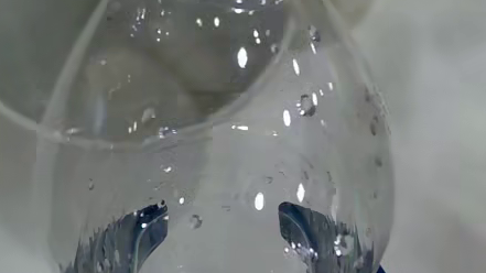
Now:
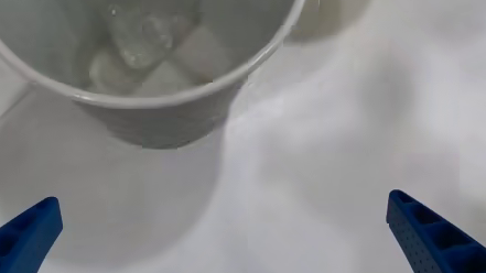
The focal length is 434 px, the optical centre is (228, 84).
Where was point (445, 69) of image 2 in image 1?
[440, 81]
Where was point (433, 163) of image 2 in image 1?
[418, 175]
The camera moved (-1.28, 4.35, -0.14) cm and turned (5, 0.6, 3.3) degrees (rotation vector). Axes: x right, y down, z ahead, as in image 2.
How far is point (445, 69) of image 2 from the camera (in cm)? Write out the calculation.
In image 1: (440, 81)
Lens distortion: small
With the camera's turn undone = (440, 81) rotated by (-5, -0.6, -3.3) degrees = (435, 107)
Disparity in y = 107 − 69 = 38 px
Pixels from centre = 107 − 84 = 23 px
Depth = (focal length × move down − pixels from centre × move ahead) / disparity = (434 × 4.35 − 23 × (-0.14)) / 38 = (1887.9 − (-3.22)) / 38 = 1891.12 / 38 = 49.8 cm
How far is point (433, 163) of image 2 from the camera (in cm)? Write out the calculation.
In image 1: (418, 175)
Lens distortion: small
With the camera's turn undone = (418, 175) rotated by (-5, -0.6, -3.3) degrees = (423, 204)
Disparity in y = 204 − 163 = 41 px
Pixels from centre = 204 − 84 = 120 px
Depth = (focal length × move down − pixels from centre × move ahead) / disparity = (434 × 4.35 − 120 × (-0.14)) / 41 = (1887.9 − (-16.8)) / 41 = 1904.7 / 41 = 46.5 cm
